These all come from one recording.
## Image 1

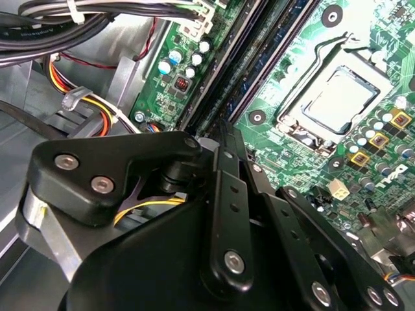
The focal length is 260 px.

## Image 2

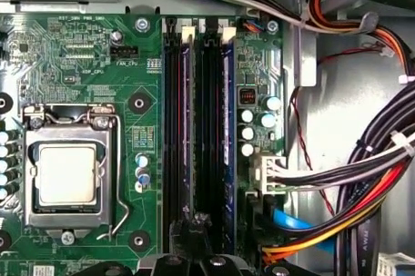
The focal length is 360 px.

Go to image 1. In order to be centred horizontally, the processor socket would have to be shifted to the left.
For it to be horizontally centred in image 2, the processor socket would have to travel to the right.
